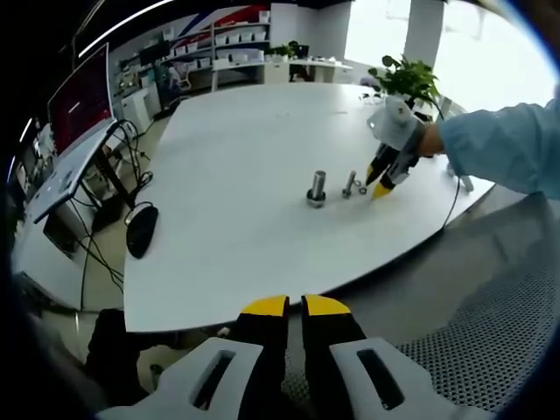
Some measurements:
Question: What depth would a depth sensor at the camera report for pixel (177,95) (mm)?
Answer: 3106

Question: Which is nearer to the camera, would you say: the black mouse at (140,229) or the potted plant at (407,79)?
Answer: black mouse

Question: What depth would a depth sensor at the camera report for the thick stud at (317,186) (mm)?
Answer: 315

